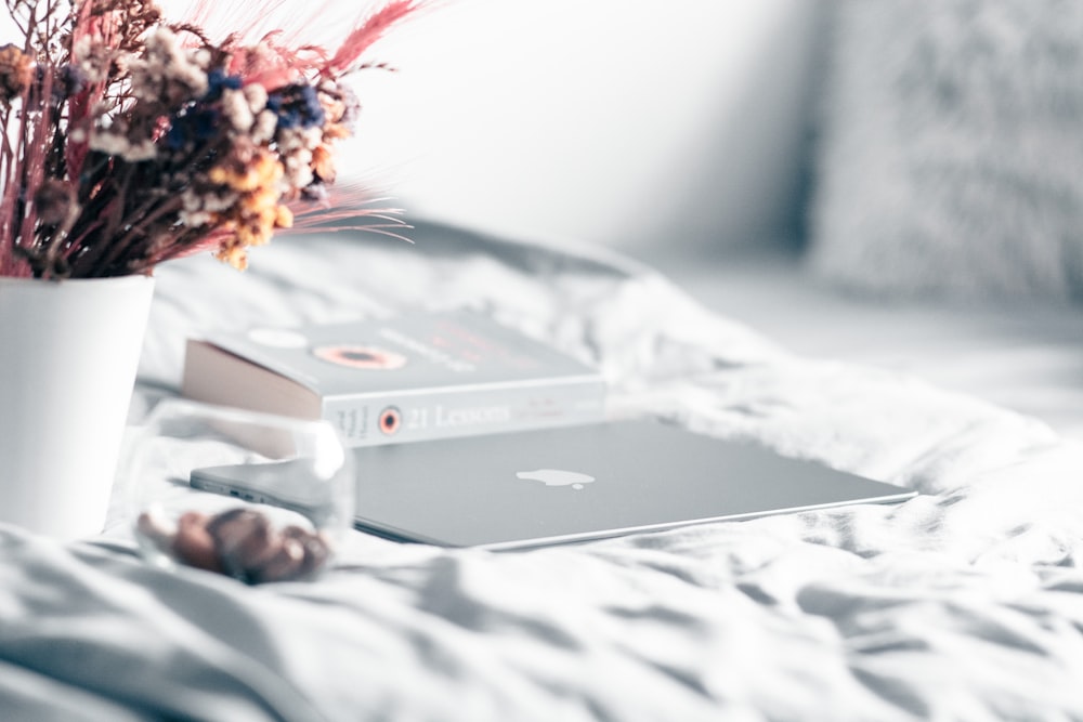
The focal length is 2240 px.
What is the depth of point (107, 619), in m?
0.78
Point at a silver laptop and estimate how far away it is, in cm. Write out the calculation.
Location: (585, 486)
Edge pixels: (360, 490), (914, 495)
Size in pixels = √((914 - 360)² + (495 - 490)²) = 554 px
Actual size ≈ 25.0 cm
Depth = focal length × actual size / size in pixels = 2240 × 25.0 / 554 = 101.1 cm
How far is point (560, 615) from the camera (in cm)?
81.5
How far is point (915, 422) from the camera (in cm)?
117.6
